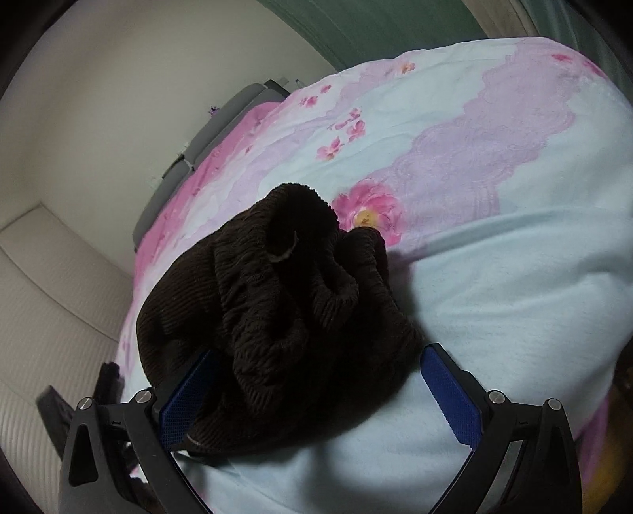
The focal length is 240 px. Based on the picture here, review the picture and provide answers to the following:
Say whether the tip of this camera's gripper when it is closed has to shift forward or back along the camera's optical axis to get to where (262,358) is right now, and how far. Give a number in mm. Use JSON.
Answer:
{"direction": "back", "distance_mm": 48}

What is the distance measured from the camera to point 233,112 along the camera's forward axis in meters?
1.55

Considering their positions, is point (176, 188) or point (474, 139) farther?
point (176, 188)

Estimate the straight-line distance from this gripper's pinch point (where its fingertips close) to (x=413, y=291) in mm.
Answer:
58

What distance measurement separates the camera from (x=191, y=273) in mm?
95

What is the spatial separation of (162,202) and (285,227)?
2106mm

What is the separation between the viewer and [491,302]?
9.4cm

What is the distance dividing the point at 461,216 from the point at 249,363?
14.4cm

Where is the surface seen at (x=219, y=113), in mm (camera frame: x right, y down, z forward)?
(-834, -1312, 1571)

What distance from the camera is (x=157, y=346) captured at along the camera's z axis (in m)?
0.10

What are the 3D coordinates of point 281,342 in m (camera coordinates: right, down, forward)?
(-0.014, 0.025, 0.084)

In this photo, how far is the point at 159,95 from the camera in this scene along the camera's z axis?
54.50 inches

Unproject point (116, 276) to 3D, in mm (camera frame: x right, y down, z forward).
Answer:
(-2114, 48, 1867)

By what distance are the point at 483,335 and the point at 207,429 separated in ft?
0.44

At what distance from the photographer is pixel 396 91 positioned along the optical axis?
280 mm

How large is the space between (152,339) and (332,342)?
0.295 ft

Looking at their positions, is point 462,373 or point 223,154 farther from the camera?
point 223,154

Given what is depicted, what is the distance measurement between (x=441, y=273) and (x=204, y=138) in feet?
6.85

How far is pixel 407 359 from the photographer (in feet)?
0.33

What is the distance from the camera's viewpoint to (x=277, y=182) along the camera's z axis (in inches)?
16.07

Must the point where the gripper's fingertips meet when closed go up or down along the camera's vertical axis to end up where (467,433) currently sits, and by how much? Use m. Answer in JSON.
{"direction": "down", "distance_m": 0.017}

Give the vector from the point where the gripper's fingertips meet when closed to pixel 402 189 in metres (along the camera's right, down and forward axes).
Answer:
(0.067, -0.106, 0.058)

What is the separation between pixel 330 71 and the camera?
1.75 metres

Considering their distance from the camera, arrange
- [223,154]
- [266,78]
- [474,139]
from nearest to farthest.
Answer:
[474,139]
[223,154]
[266,78]

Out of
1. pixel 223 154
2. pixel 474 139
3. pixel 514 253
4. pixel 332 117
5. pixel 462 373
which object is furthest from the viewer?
pixel 223 154

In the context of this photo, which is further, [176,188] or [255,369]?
[176,188]
